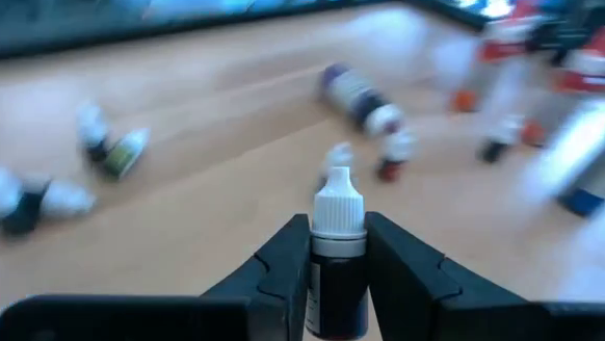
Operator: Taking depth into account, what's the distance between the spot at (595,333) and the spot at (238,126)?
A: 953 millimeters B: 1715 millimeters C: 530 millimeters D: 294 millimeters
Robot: D
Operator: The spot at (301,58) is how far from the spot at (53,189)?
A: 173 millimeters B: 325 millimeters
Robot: B
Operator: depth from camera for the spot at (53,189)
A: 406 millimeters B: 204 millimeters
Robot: B
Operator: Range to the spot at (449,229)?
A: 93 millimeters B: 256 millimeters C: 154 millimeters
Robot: B
